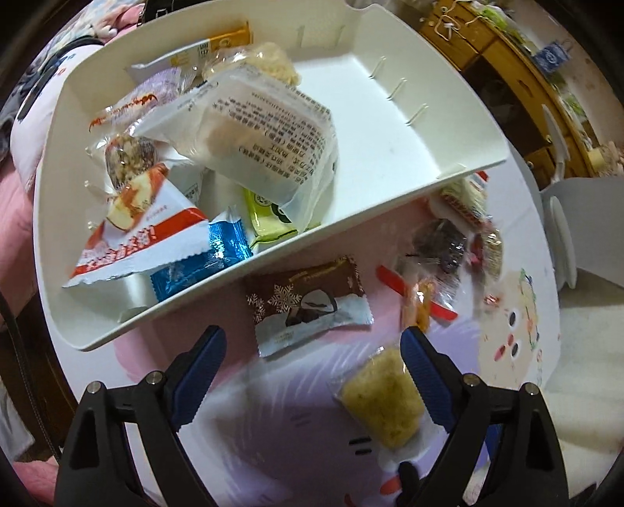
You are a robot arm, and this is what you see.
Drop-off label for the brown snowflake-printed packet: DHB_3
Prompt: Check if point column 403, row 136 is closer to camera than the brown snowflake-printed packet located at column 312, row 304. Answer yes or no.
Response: No

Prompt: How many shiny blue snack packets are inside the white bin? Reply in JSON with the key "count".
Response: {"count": 1}

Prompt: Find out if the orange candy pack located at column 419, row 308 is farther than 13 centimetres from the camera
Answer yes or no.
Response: Yes

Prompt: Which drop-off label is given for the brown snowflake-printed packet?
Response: DHB_3

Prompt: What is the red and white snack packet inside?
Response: the white bin

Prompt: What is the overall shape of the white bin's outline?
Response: rectangular with rounded corners

